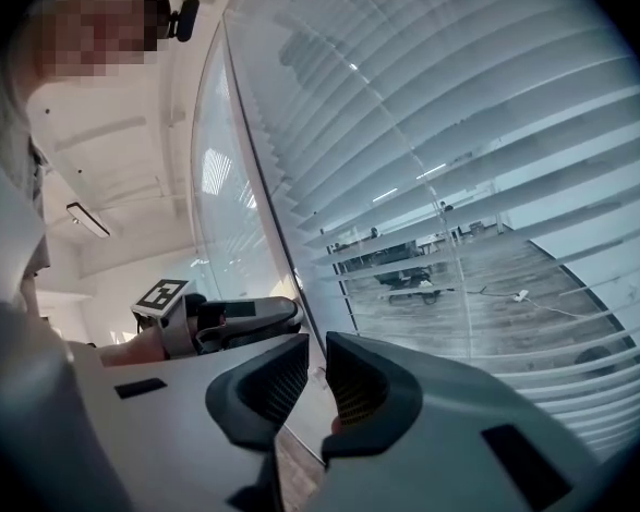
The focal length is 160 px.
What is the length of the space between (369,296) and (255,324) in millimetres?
131

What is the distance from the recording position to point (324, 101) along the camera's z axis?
14.6 centimetres

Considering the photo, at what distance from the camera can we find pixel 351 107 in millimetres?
129

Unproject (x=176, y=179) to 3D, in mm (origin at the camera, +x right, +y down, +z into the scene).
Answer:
(-2771, -1471, 2371)

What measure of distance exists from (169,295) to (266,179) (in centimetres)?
20.2

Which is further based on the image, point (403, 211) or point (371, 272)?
point (371, 272)

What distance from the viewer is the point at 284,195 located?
0.217 meters

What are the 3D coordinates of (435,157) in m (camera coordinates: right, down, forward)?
(0.089, -0.075, 0.100)

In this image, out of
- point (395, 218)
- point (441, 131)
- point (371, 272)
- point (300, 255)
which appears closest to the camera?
point (441, 131)

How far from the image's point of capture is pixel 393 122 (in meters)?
0.110

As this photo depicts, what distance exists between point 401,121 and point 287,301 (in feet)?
0.708

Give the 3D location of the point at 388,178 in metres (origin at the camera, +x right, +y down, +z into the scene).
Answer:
(0.061, -0.069, 0.130)

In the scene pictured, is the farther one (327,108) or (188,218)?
(188,218)

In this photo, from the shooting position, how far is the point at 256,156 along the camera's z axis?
215 mm

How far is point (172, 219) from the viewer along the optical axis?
330.9cm

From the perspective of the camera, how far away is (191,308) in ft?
0.524

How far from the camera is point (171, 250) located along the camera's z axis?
3.179 metres

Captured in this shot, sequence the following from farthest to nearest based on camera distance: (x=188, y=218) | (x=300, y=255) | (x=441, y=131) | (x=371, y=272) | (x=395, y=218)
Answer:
(x=188, y=218) > (x=300, y=255) > (x=371, y=272) > (x=395, y=218) > (x=441, y=131)

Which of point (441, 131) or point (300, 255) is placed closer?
point (441, 131)

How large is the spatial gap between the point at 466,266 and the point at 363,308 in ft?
0.396

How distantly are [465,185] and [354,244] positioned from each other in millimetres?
115

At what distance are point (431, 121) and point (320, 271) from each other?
19.3cm

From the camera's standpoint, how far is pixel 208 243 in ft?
3.241
